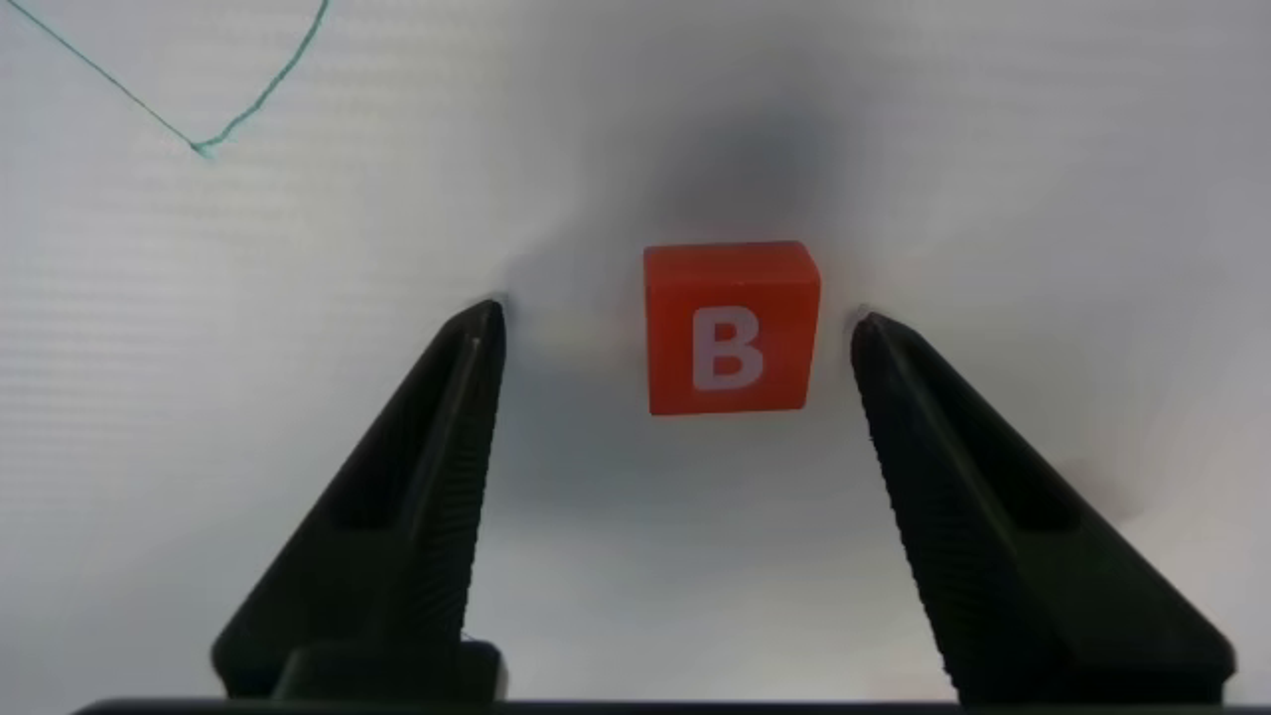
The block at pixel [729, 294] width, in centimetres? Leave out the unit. 2.9
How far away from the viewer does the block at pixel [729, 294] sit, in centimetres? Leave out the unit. 10.8
